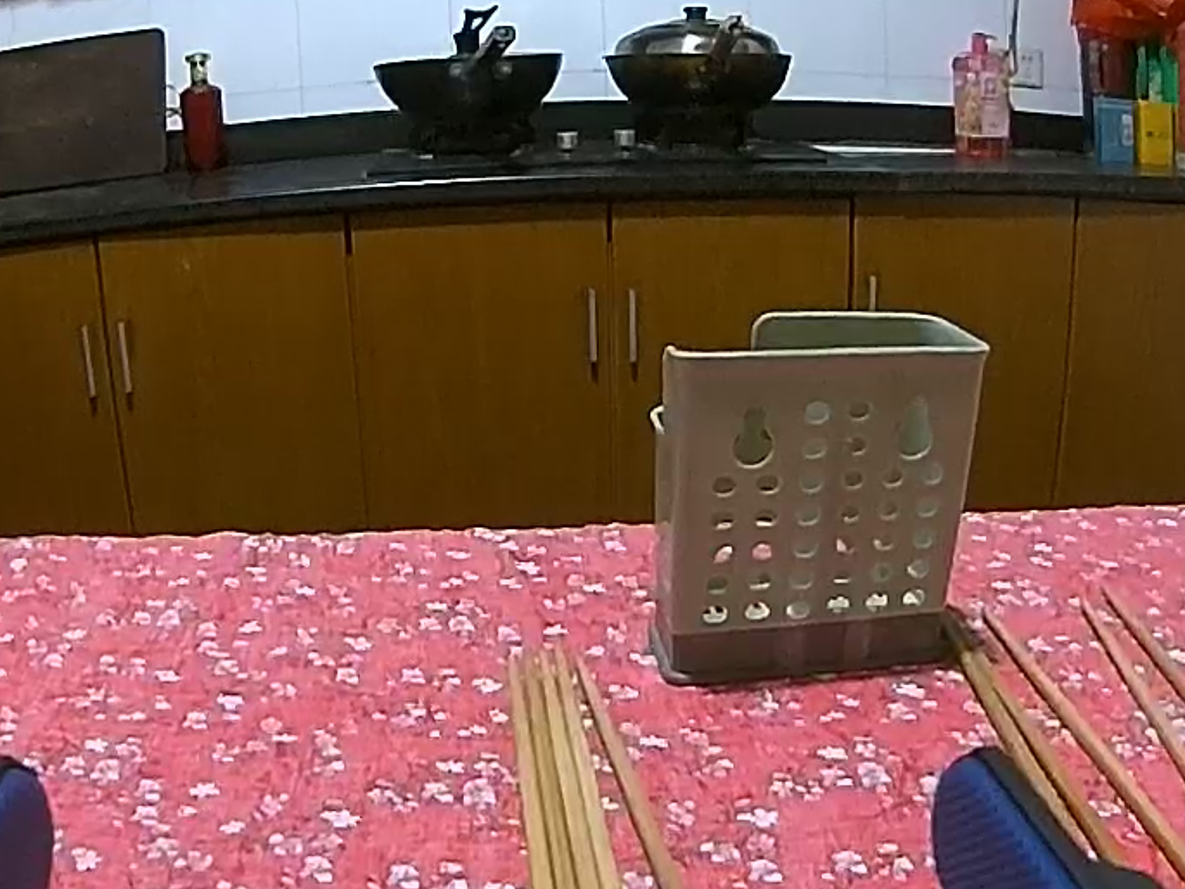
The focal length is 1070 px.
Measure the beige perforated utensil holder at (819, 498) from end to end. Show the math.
Physical size ≈ 15.8 cm
Edges: (819, 672), (822, 311)
Size in the image = √((822 − 819)² + (672 − 311)²) = 361 px
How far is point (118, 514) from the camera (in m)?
1.62
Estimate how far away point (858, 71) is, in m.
2.00
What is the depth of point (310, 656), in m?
0.47
